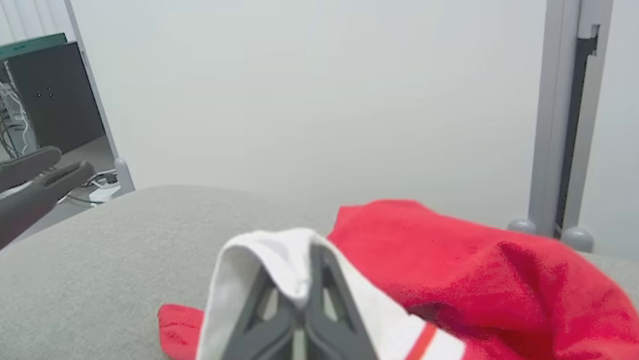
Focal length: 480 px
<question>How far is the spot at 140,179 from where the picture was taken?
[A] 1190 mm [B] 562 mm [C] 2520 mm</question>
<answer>A</answer>
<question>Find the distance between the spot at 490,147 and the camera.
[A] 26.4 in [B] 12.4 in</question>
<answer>A</answer>
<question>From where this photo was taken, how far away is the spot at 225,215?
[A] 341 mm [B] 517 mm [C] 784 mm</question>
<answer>B</answer>
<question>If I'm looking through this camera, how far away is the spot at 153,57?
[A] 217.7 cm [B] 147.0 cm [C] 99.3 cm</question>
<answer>C</answer>
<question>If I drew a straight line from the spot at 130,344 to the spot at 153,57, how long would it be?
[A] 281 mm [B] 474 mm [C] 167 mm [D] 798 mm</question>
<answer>D</answer>
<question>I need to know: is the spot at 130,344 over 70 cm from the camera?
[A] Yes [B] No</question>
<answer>B</answer>
